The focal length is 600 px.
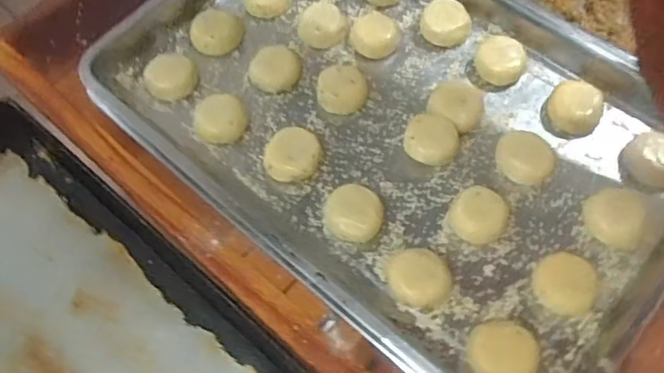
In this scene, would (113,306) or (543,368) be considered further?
(113,306)

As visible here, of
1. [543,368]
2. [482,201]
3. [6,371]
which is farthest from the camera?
[6,371]

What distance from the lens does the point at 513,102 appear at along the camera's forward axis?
0.666 m

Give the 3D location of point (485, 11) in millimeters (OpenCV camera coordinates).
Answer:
(180, -206, 700)

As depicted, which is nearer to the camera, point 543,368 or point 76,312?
point 543,368

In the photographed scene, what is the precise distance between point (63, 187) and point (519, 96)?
1.800ft

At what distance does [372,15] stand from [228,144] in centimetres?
22.9

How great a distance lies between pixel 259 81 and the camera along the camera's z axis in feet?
2.165

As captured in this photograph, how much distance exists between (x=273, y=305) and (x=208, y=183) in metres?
0.138

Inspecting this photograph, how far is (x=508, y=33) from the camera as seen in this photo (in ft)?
2.285

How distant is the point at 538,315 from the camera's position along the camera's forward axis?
0.548 m

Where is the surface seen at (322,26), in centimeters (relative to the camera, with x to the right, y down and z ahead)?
(-1.1, -18.4, 68.4)

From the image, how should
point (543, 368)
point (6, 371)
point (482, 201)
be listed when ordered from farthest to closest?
point (6, 371) → point (482, 201) → point (543, 368)

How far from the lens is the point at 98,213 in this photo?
70.1 cm

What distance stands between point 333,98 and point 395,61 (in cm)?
9.8

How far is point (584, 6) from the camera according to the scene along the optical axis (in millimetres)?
751

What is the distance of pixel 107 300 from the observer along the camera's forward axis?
664 mm

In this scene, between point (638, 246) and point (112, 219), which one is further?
point (112, 219)

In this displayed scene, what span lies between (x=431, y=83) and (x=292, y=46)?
168 mm

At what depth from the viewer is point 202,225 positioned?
2.059 ft

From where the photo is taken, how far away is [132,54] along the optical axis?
70.7 cm

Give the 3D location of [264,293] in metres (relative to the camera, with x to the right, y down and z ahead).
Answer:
(-0.067, 0.106, 0.591)

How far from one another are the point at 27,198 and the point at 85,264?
12.2 cm
